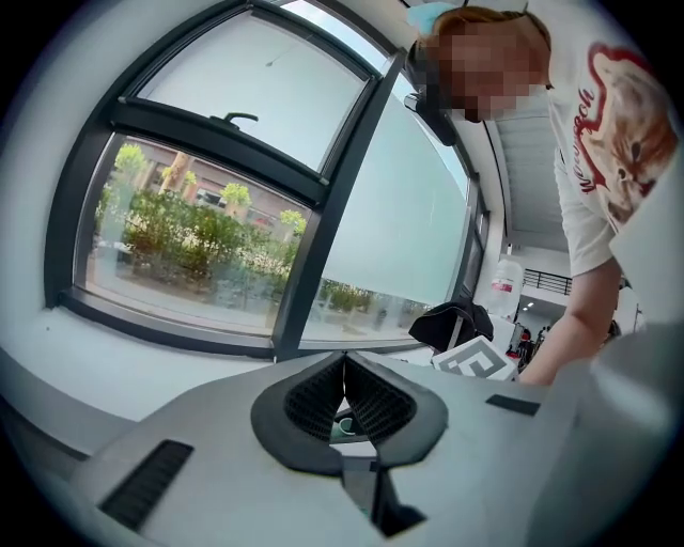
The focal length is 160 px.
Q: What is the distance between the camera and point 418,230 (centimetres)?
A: 103.1 centimeters.
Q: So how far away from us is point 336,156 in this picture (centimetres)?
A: 53.8 centimeters.
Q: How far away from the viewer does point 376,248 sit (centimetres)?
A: 83.2 centimeters.
